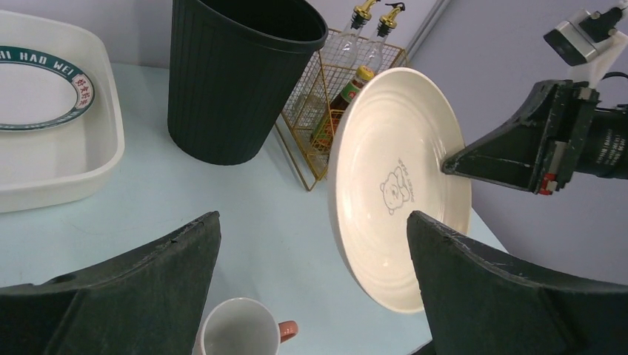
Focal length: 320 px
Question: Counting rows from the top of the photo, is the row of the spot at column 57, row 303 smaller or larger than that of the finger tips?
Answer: Larger

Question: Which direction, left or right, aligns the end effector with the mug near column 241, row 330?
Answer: Left

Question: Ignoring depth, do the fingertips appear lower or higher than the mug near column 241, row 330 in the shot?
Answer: Higher

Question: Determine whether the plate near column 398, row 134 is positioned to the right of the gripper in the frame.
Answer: Yes

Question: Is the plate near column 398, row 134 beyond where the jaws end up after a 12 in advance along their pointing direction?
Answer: No

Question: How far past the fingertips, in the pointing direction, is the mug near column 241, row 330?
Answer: Around 0.021 m

